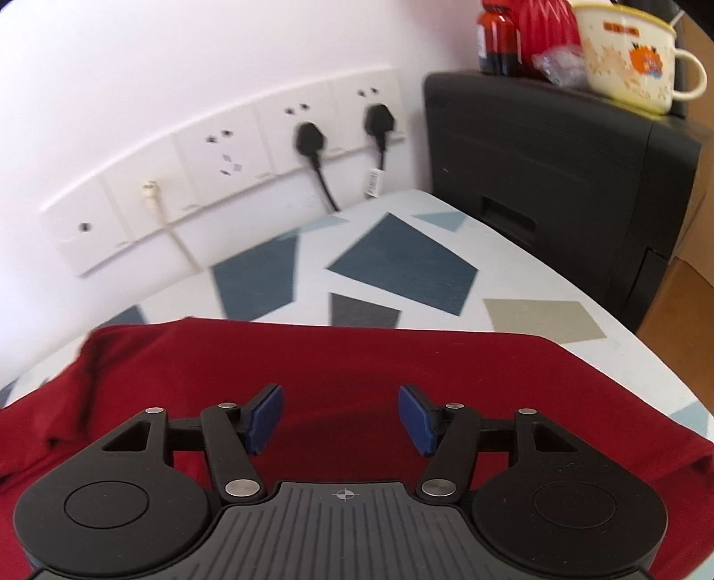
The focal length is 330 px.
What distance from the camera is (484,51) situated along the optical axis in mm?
241

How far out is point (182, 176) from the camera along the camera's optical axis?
295 mm

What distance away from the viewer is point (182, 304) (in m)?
0.31

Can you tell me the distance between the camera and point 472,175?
309mm

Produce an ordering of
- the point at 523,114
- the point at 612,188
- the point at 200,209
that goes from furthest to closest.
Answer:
the point at 200,209 → the point at 523,114 → the point at 612,188

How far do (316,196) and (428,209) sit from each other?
13.0cm

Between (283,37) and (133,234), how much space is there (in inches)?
10.32

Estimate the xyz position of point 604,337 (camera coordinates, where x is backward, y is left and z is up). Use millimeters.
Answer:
(-181, -186, -22)

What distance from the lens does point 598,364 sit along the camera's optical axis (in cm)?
16.9

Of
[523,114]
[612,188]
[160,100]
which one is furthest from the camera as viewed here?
[160,100]

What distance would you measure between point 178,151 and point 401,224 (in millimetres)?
242

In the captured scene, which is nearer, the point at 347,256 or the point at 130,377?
the point at 130,377

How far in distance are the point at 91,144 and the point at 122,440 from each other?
1.059ft

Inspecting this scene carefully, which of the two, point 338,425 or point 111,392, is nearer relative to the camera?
point 338,425

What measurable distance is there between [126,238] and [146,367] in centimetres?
16.0

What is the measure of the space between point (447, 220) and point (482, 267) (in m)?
0.09

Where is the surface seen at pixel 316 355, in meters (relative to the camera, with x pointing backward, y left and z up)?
(-0.219, 0.016, -0.032)

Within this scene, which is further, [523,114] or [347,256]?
[347,256]

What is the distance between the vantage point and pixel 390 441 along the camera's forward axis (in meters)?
0.17

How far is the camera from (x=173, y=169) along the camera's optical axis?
28.8 cm

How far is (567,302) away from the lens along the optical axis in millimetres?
213

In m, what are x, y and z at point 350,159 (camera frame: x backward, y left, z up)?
(-0.364, -0.011, 0.173)

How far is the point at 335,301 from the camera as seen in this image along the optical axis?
26.7 cm
